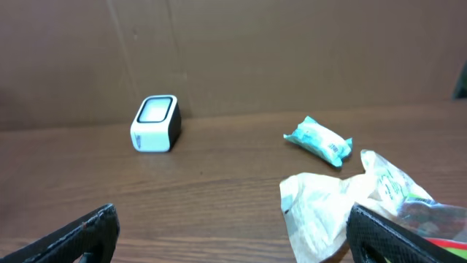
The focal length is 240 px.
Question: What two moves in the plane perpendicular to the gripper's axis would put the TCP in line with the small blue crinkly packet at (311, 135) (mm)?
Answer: 147 right; 120 down

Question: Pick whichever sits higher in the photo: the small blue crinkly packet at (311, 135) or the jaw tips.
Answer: the small blue crinkly packet at (311, 135)

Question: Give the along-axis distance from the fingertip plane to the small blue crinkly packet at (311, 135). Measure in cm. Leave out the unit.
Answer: 32.6

